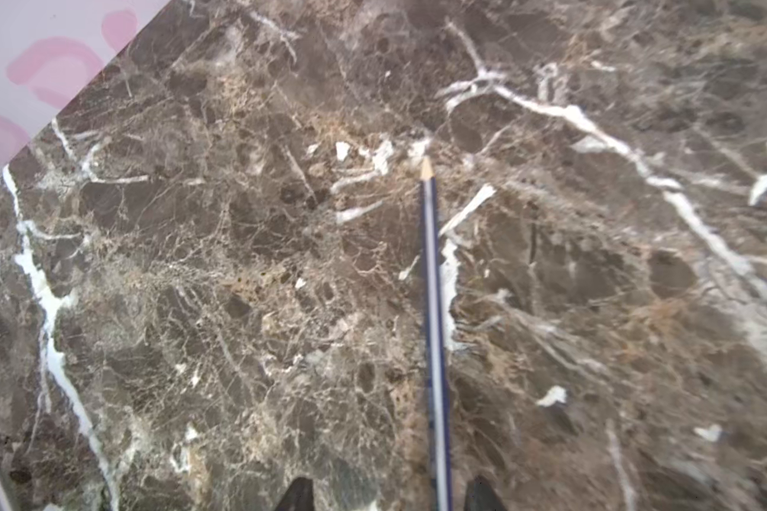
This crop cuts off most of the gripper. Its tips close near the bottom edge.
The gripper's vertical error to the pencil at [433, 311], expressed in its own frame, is 0.3 cm up.
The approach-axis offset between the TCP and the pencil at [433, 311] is 7.5 cm.
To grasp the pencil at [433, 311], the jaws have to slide right.
